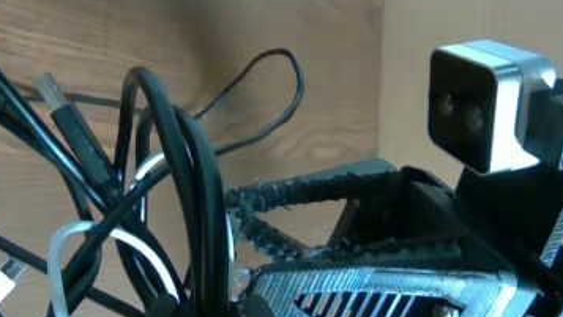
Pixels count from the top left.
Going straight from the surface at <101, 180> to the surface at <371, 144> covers 85.3 centimeters.
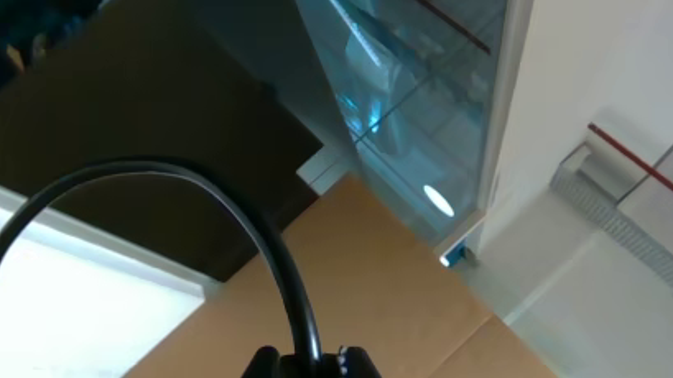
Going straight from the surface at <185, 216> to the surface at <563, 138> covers 163.4 centimeters.
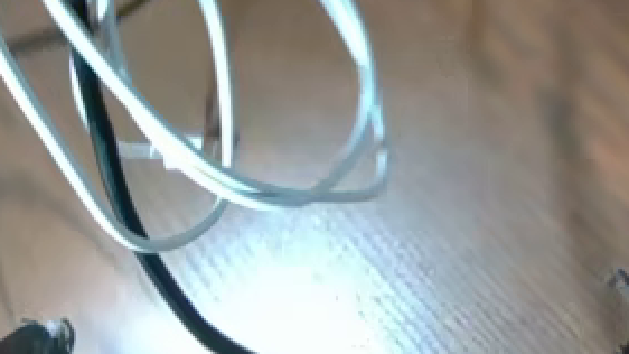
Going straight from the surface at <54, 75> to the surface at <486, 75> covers 21.9 centimeters.
